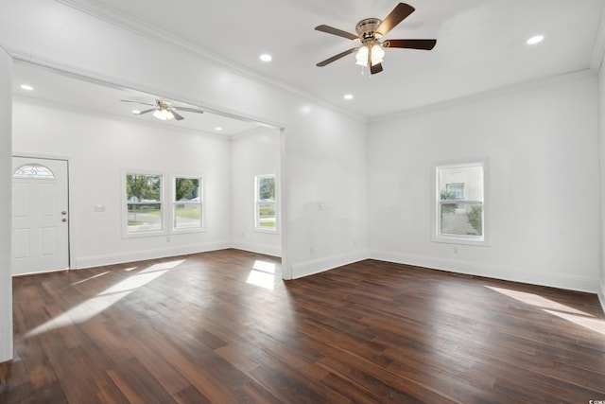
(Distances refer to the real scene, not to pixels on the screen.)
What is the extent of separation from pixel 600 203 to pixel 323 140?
13.9 ft

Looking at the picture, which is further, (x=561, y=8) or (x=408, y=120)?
(x=408, y=120)

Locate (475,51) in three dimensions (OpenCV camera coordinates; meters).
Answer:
(2.21, -1.92, 3.61)

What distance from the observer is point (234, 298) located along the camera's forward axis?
3.85 meters

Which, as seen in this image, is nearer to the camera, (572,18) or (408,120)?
(572,18)

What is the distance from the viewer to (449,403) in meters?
1.83

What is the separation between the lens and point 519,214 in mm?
4641

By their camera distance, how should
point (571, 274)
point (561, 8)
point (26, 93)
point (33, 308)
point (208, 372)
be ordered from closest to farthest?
point (208, 372) < point (561, 8) < point (33, 308) < point (571, 274) < point (26, 93)

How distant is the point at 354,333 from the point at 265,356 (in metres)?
0.94

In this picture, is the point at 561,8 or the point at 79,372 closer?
the point at 79,372

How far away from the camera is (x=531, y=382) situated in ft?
6.72

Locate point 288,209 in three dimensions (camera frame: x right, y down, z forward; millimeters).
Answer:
(-232, 128, 4758)

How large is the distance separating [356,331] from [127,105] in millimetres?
5757

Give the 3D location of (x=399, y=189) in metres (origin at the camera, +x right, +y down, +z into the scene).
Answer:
(2.09, -0.27, 6.08)

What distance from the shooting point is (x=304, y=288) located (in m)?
4.31

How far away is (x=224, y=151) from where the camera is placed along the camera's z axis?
805cm

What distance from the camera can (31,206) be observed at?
5191mm

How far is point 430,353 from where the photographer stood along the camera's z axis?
2436 millimetres

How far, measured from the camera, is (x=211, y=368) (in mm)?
2230

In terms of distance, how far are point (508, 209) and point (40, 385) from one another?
6.11 meters

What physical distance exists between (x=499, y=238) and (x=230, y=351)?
4.71 metres

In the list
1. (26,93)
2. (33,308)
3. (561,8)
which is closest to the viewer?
(561,8)

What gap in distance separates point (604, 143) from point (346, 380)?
4345 mm
